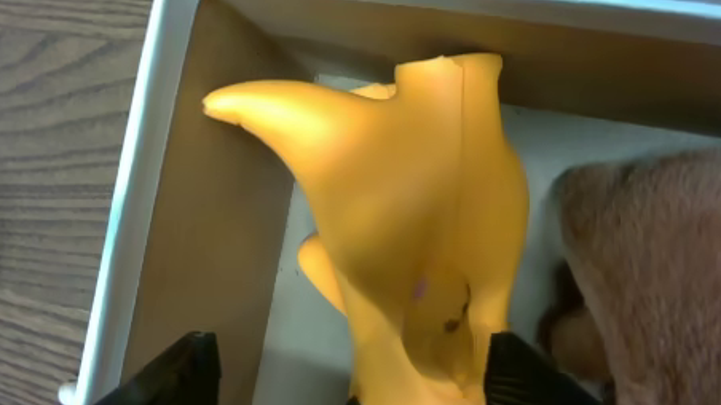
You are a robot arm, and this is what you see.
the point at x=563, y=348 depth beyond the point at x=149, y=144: 2.3 inches
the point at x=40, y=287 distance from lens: 9.1 inches
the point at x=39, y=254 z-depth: 9.1 inches
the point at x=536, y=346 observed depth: 7.3 inches
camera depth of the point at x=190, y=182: 4.9 inches
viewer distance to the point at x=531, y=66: 5.1 inches
